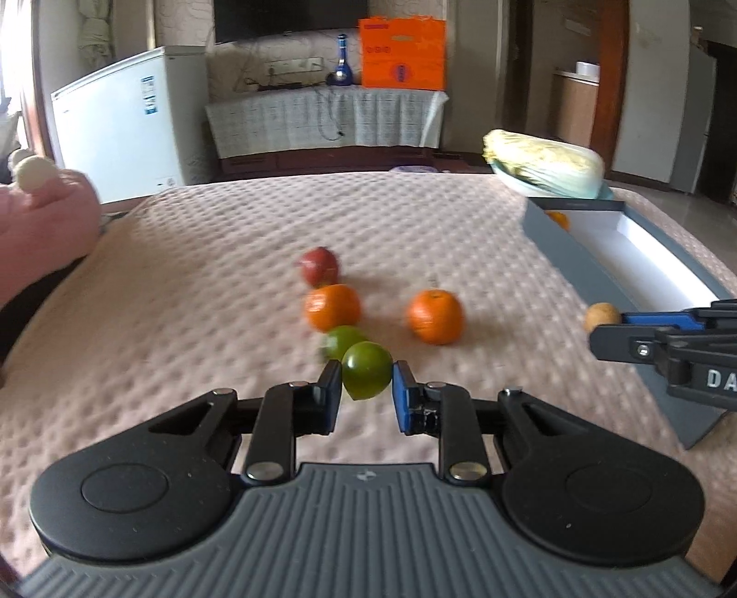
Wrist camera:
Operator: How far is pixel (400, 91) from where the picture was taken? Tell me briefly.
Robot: It's roughly 1477 mm from the lens.
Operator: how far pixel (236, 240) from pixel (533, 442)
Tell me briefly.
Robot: The distance is about 351 mm.
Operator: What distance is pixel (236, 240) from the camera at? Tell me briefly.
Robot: It's 354 mm away.
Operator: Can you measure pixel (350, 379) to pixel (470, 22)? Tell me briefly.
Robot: Roughly 2234 mm.
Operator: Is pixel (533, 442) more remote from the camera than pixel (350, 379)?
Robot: No
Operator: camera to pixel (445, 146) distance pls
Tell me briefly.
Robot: Looks like 2025 mm.
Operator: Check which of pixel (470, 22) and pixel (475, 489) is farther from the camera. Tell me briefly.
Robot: Pixel (470, 22) is further.
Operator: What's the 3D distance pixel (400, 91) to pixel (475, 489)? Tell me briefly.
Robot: roughly 1742 mm
